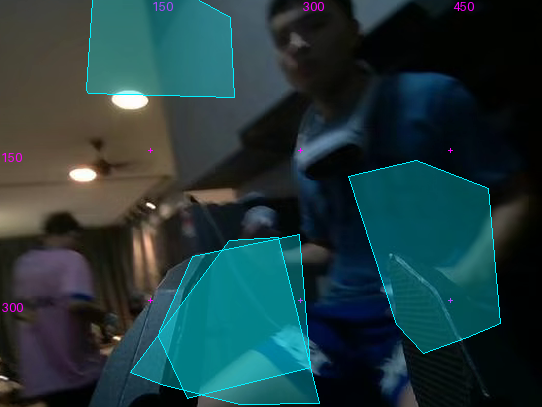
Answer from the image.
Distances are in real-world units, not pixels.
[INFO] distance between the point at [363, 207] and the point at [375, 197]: 36 millimeters
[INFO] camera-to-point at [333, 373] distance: 742 millimeters
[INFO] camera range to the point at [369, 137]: 804 millimeters
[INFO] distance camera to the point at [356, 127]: 799 millimeters
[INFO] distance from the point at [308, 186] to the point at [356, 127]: 189 millimeters
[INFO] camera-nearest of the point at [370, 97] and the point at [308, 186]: the point at [370, 97]
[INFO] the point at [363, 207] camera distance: 838 millimeters
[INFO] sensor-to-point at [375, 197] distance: 814 millimeters
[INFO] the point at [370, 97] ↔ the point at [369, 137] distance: 75 millimeters
